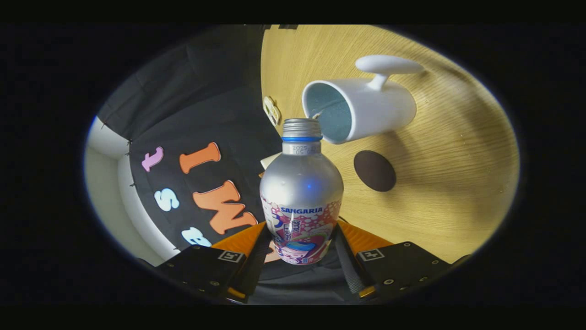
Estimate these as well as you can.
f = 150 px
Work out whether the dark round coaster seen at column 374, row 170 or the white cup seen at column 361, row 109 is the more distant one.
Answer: the dark round coaster
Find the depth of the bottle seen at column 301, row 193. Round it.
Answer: 9 centimetres
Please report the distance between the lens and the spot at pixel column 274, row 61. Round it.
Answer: 29 centimetres
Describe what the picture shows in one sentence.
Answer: A wide-angle view shows a gripper around a silver bottle with a colourful printed label, with a white cup lying on its side on a wooden surface behind it and colourful letters on a black surface to the left.
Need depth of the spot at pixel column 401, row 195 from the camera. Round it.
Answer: 18 centimetres
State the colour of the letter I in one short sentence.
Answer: The letter I is orange.
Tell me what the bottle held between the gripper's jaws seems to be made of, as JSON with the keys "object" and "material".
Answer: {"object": "bottle", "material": "metal"}
